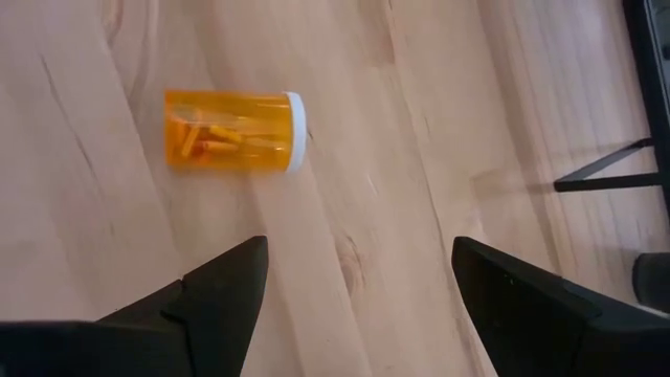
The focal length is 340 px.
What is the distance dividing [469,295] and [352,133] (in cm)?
15.9

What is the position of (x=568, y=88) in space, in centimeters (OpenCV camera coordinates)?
(25.7, -11.0, 36.3)

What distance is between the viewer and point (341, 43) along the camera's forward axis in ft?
0.78

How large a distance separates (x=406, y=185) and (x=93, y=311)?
0.670 feet

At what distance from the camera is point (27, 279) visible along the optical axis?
15.3 centimetres

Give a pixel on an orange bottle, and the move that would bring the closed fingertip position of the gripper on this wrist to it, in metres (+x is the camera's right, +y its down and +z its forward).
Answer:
(236, 132), offset (-0.060, -0.049, 0.067)

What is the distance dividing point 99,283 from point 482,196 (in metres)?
0.28

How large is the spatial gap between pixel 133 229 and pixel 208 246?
1.51 inches

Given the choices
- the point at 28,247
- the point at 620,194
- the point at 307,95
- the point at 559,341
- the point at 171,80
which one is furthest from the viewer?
the point at 620,194

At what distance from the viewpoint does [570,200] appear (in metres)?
0.35

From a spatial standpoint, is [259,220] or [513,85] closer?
[259,220]

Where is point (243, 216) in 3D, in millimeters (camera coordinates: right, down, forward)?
(-52, 15, 199)

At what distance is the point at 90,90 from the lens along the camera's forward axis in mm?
169

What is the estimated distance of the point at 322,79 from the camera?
0.23 m

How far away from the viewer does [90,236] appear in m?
0.16

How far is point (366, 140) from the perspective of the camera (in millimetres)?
241

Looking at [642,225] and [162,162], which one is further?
[642,225]

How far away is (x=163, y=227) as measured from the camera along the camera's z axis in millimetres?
179
